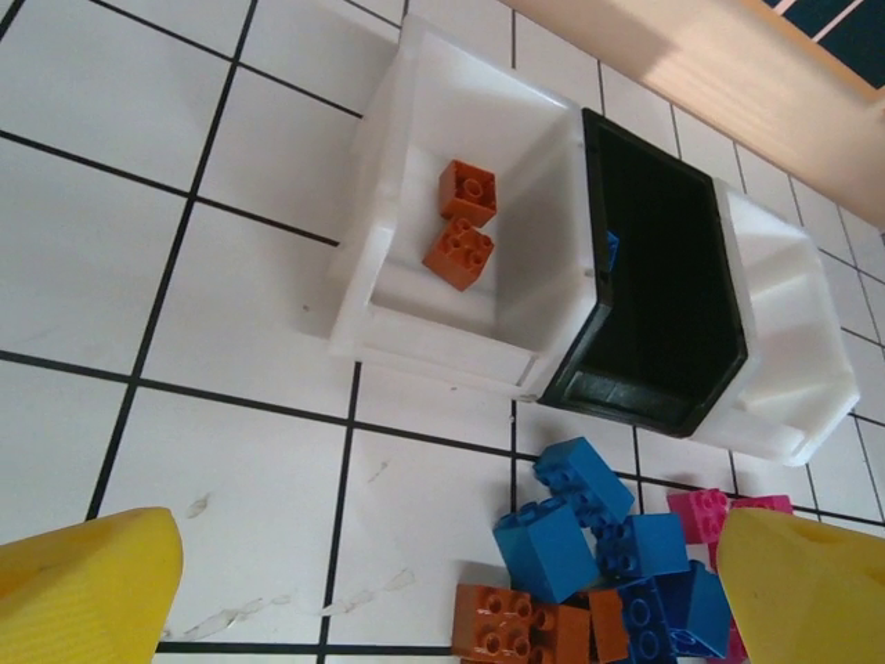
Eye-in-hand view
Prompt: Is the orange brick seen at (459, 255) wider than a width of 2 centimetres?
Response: yes

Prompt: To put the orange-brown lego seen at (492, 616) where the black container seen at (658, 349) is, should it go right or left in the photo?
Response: right

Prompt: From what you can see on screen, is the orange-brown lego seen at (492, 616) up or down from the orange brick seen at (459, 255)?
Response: down

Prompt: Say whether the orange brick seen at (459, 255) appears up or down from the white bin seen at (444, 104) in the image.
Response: down

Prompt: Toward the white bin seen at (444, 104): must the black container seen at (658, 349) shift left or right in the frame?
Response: left

